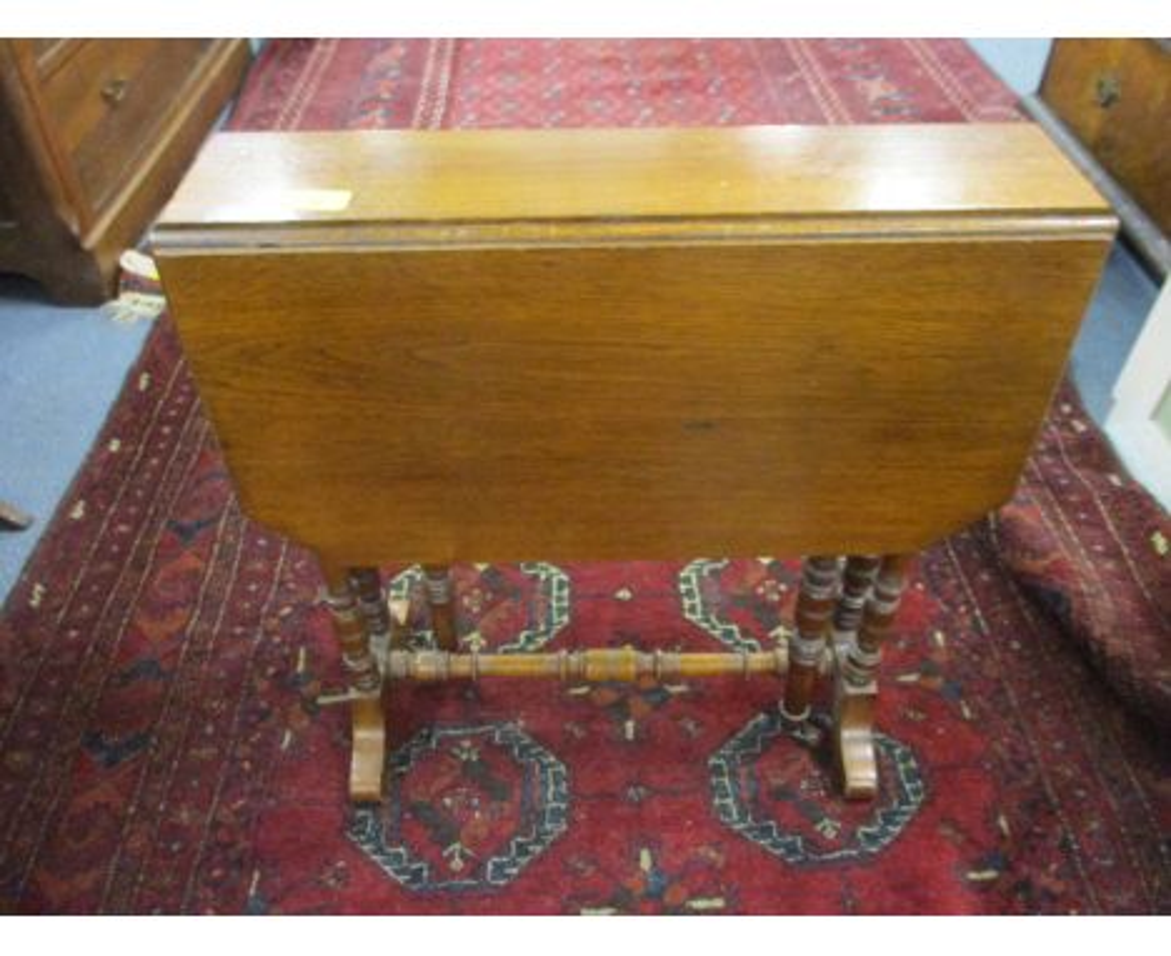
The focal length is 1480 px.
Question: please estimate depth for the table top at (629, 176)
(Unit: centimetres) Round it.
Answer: 124 cm

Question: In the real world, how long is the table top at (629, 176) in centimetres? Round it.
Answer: 75 cm

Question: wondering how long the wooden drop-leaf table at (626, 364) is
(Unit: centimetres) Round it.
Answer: 73 cm

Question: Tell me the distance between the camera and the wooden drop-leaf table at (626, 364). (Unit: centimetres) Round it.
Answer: 125 cm

